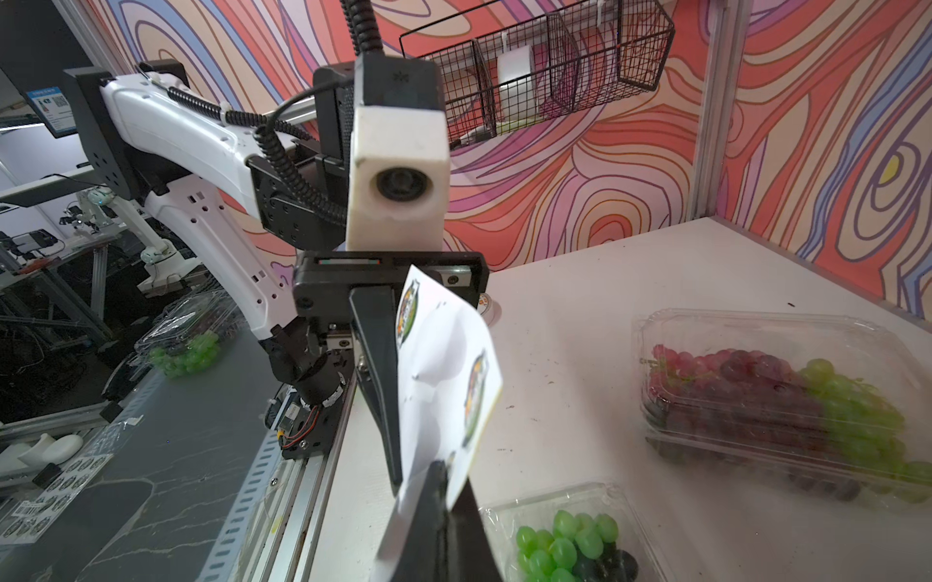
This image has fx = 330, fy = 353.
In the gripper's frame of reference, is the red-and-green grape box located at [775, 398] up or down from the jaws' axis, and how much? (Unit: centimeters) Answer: 12.5 down
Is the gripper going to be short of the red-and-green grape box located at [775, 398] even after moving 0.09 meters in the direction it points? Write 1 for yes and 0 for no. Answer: 1
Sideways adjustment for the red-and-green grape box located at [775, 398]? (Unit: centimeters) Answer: 29.2 right
